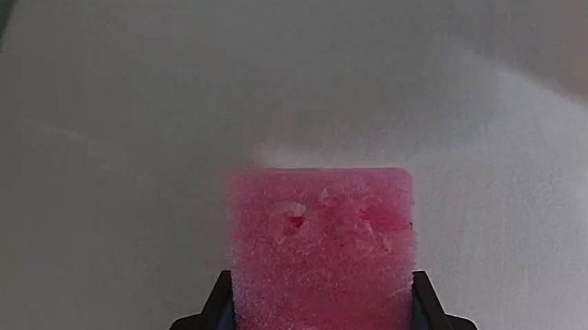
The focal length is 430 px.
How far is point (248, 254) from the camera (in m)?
0.098
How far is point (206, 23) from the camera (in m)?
0.154
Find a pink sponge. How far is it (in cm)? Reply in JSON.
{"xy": [321, 241], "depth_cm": 9.9}
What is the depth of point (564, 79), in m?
0.166
